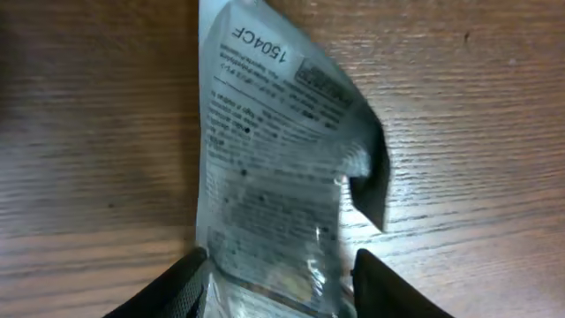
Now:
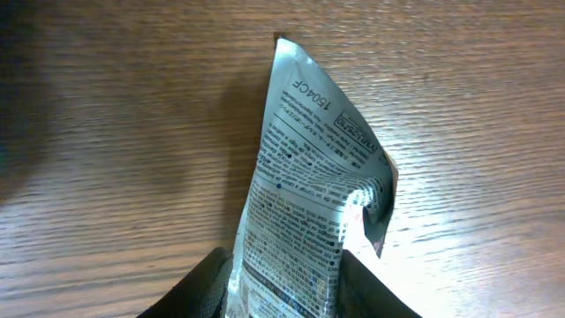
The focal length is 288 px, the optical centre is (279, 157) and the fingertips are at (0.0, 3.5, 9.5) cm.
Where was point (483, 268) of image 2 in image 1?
[500, 262]
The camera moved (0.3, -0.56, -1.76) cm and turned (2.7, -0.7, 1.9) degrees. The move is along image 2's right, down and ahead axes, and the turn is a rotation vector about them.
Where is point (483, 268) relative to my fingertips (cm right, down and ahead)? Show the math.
Match in image 1: (500, 262)
Lens distortion: small
Without the rotation = (500, 262) rotated by (-2.7, 0.7, -1.9) degrees = (513, 271)
Disparity in x = 513 − 483 = 30 px
Pixels from centre = 513 − 279 = 234 px
Depth = (focal length × move right − pixels from centre × move ahead) / disparity = (288 × 0.3 − 234 × (-1.76)) / 30 = (86.4 − (-411.84)) / 30 = 498.24 / 30 = 16.6 cm
Right of the camera ≈ 11.9 cm
Down from the camera ≈ 6.5 cm
From the fingertips = (right, down, depth) − fingertips = (11.9, 6.5, 16.6) − (0.0, 3.5, 9.5) = (11.9, 3.0, 7.1) cm
Between the fingers? no
